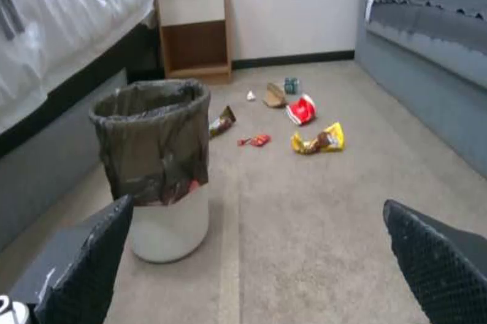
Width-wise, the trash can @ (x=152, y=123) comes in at 7.9 inches.
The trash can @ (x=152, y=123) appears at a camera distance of 20.8 inches.
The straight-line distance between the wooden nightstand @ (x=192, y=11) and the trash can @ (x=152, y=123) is 50.0 inches.
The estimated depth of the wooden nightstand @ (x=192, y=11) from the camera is 63.3 inches.
